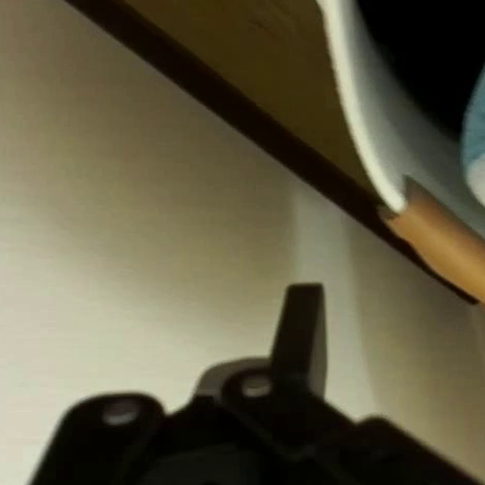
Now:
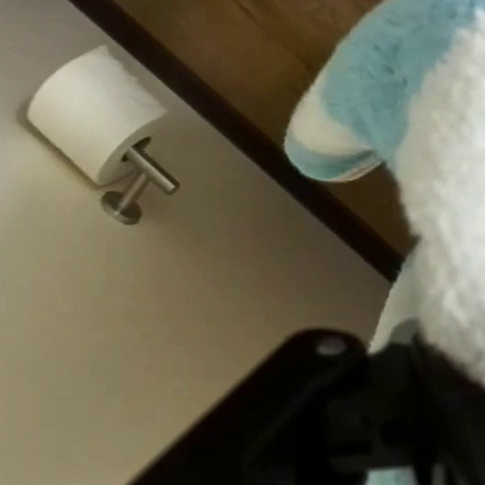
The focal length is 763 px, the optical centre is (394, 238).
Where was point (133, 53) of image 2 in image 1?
out of view
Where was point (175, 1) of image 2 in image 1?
out of view
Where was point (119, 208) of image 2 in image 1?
out of view
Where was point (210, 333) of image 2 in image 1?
[17, 224]
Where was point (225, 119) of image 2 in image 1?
out of view
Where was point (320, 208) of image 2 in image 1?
[127, 39]
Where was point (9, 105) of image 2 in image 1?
out of view
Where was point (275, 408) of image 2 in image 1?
on the gripper
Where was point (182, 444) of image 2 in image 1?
on the gripper
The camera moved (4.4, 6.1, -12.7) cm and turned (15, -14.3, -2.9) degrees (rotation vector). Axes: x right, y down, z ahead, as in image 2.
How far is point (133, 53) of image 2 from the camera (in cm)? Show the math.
In image 1: out of view, so can't triangulate
Depth by eye ≈ 130.1 cm
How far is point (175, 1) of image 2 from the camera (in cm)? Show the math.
In image 1: out of view, so can't triangulate
Depth by eye ≈ 133.9 cm
